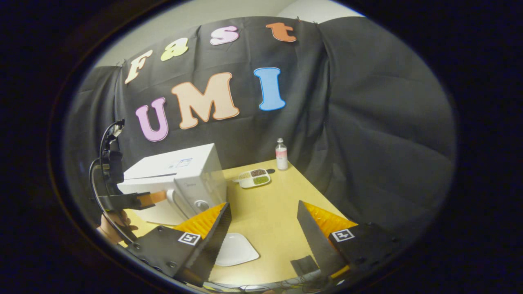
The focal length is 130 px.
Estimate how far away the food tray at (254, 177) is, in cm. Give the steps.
Real span ≈ 16.2 cm
Opposite edges: (238, 182), (269, 175)
Span in pixels = √((269 − 238)² + (182 − 175)²) = 32 px
Distance = focal length × real span / span in pixels = 130 × 16.2 / 32 = 65.8 cm
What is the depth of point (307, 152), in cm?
88.1
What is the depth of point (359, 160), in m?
0.60
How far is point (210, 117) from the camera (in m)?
0.66
